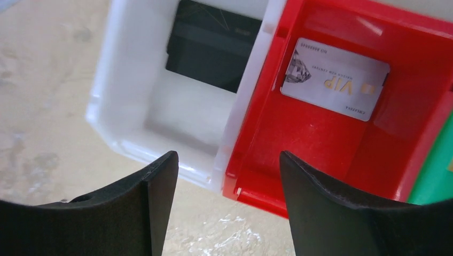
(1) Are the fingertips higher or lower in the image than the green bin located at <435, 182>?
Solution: Higher.
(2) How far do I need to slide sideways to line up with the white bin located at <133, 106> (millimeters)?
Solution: 91 millimeters left.
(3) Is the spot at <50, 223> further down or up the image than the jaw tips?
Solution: Down.
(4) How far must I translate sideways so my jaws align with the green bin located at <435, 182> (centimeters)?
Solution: 13.5 centimeters right.
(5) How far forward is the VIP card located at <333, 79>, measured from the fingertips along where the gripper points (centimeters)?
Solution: 9.5 centimeters.
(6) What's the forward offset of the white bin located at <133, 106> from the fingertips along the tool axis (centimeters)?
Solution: 7.6 centimeters.
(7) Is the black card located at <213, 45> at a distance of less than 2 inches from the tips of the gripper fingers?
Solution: No.
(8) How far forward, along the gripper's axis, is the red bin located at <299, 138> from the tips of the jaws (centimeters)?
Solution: 5.9 centimeters.
